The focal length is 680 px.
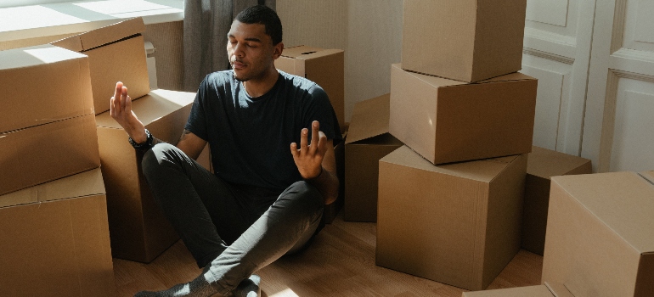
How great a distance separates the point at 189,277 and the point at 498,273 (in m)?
0.95

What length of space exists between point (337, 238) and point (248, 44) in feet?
2.48

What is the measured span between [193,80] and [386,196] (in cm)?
101

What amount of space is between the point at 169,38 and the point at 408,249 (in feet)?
4.20

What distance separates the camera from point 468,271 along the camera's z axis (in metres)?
2.02

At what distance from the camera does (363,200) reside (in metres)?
2.47

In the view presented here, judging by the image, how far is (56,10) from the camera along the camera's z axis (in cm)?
254

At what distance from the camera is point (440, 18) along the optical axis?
1965mm

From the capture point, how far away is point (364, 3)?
3.06 m

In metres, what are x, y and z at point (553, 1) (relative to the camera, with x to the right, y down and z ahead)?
(0.76, -0.49, 2.29)

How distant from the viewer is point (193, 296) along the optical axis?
1.81 m

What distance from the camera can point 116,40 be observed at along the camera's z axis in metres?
2.20

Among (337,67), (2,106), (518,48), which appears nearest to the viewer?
(2,106)

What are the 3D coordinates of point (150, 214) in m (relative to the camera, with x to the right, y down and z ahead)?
(-0.56, 0.21, 2.16)

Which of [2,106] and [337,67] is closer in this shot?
[2,106]

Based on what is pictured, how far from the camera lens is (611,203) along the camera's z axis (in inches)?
53.4

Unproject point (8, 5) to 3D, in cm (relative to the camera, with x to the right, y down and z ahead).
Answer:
(-120, -54, 258)

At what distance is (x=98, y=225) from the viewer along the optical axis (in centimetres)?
187

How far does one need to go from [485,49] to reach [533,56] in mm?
544

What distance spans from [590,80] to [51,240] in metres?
1.70

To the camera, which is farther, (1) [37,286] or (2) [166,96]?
(2) [166,96]

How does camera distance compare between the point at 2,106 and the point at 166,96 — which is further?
the point at 166,96

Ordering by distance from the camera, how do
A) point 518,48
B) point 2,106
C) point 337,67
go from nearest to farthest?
point 2,106 → point 518,48 → point 337,67
